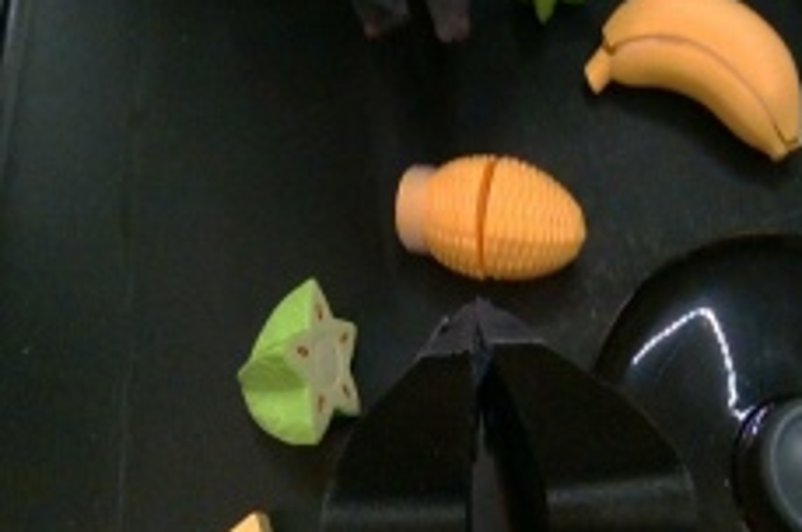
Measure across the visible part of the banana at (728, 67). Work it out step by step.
Real size ≈ 8.3 cm
Endpoints: (606, 22), (799, 94)
Size in the image = √((799 − 606)² + (94 − 22)²) = 206 px
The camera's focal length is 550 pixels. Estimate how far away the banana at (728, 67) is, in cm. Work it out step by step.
Distance from the camera = focal length × real size ÷ size in the image = 550 × 8.3 ÷ 206 = 22.2 cm
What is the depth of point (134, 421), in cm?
25.7
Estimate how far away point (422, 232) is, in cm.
23.7
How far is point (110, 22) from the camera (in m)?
0.353
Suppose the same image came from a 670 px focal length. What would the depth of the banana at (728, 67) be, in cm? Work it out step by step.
Distance from the camera = focal length × real size ÷ size in the image = 670 × 8.3 ÷ 206 = 27.0 cm
